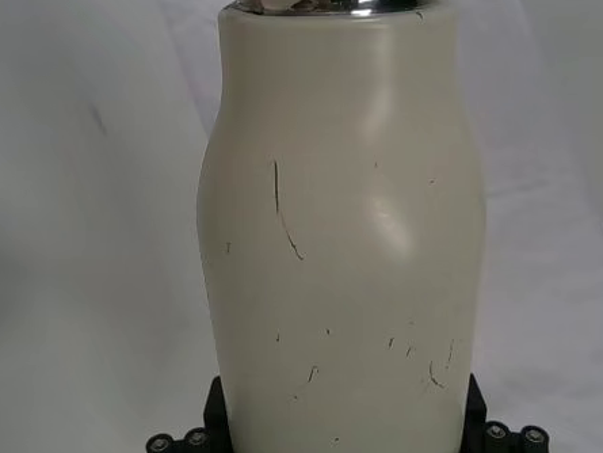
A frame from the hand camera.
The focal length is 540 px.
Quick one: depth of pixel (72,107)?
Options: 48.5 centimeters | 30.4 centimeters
30.4 centimeters
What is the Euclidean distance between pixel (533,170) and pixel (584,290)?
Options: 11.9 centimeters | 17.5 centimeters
11.9 centimeters
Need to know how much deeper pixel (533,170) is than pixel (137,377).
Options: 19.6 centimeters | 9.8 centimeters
19.6 centimeters
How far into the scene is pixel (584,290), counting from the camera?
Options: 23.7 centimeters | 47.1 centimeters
47.1 centimeters
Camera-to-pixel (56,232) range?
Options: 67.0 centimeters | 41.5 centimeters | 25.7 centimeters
25.7 centimeters
